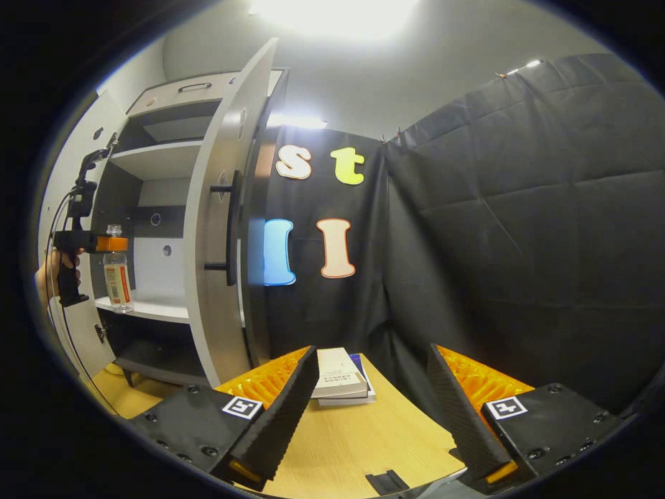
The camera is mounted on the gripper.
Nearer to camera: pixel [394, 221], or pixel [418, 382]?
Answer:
pixel [418, 382]
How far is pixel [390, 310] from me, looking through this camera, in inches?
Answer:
42.8in
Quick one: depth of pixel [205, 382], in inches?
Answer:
17.8in
